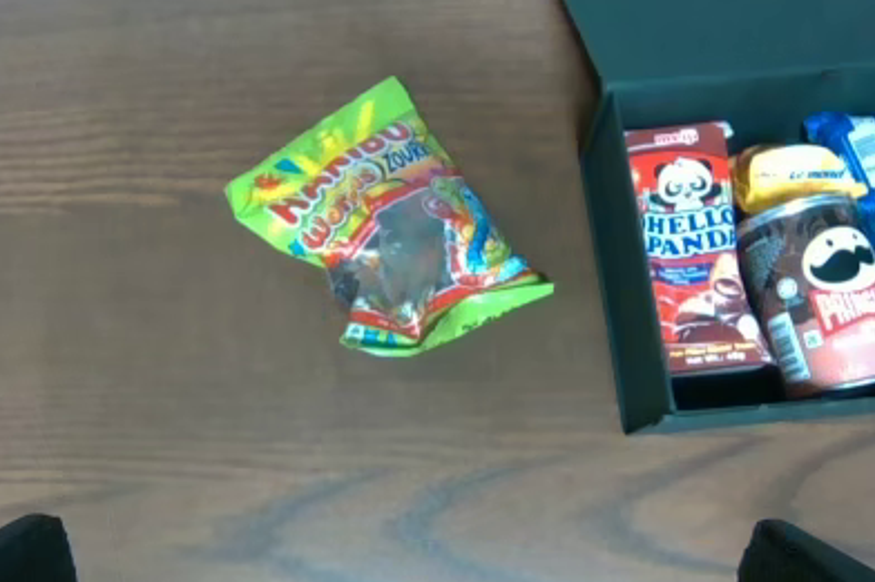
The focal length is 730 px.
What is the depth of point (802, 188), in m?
0.39
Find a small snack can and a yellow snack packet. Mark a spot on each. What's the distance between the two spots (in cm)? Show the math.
Small snack can: at (842, 342), depth ~ 36.0 cm
Yellow snack packet: at (782, 175), depth ~ 39.8 cm
Offset in the image plane ~ 9.1 cm
Depth offset = 39.8 - 36.0 = 3.8 cm
Distance = sqrt(offset in the image plane**2 + depth offset**2) = sqrt(9.1**2 + 3.8**2) = 9.9 cm
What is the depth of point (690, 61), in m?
0.40
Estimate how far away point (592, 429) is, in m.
0.42
